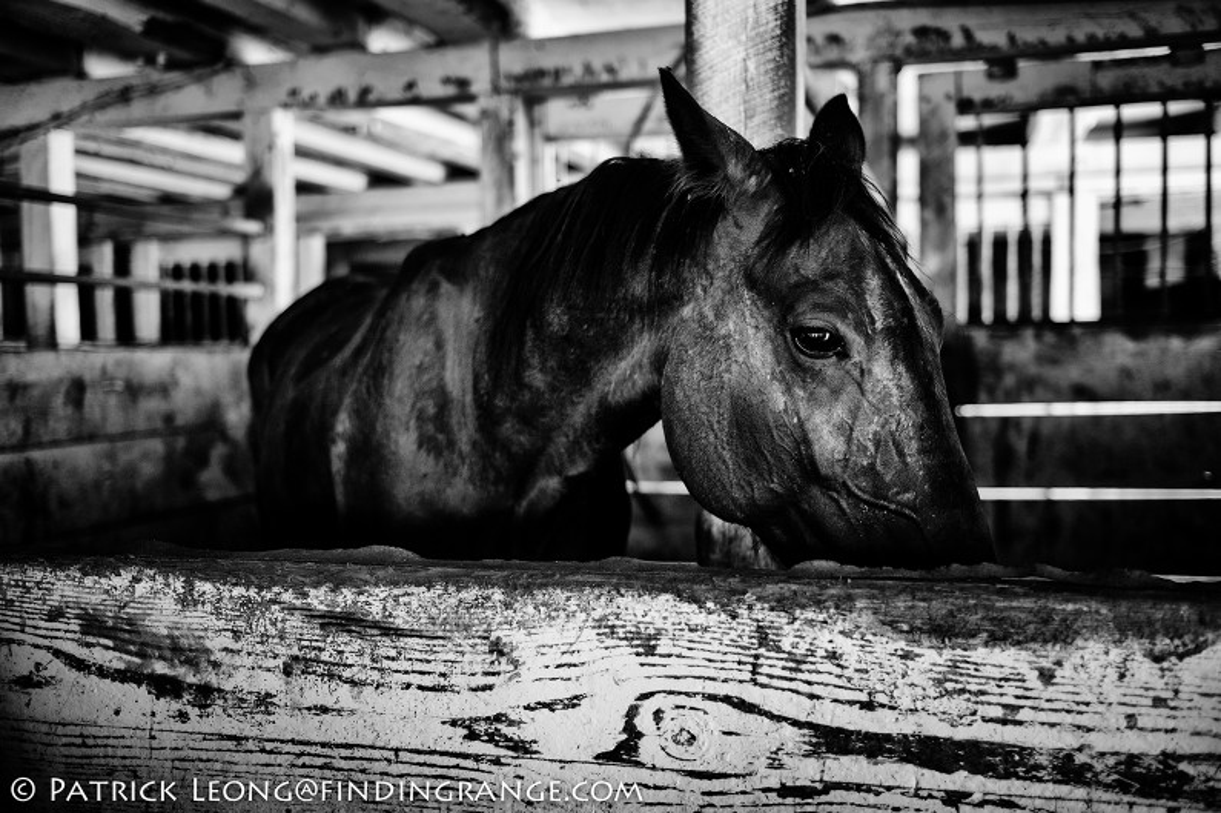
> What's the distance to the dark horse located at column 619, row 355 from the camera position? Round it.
Its depth is about 6 feet.
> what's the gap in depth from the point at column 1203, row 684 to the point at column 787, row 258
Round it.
Looks like 2 feet.
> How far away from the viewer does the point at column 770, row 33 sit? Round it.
It's 7 feet away.
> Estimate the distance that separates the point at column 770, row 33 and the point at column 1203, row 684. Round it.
Straight line: 4 feet.
